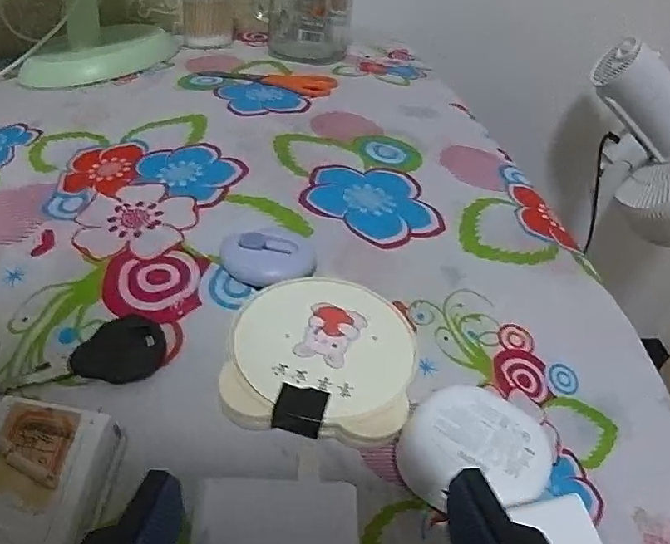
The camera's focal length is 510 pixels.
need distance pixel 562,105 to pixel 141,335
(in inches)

29.1 in

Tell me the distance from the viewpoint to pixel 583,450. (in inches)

7.0 in

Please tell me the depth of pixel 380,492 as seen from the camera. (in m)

0.159 m

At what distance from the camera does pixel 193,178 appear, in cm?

29.6 cm

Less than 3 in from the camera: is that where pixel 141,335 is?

nope

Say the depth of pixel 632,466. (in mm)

174 mm

